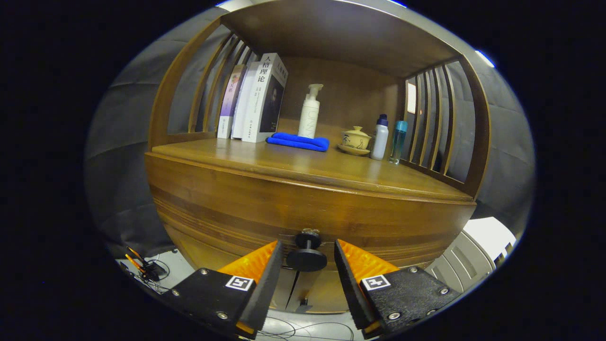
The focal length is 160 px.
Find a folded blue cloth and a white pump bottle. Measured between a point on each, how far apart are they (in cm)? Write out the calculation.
Folded blue cloth: at (298, 140), depth ~ 32.9 cm
White pump bottle: at (310, 114), depth ~ 34.8 cm
Offset across the image ~ 8.8 cm
Depth offset = 34.8 - 32.9 = 1.9 cm
Straight-line distance = sqrt(offset across the image**2 + depth offset**2) = sqrt(8.8**2 + 1.9**2) = 9.0 cm
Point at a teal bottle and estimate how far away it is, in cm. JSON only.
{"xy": [398, 140], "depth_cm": 36.7}
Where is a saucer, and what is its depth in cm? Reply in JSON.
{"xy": [354, 151], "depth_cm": 35.6}
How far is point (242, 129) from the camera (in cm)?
31.3
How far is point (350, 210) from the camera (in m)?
0.140
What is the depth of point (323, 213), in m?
0.140
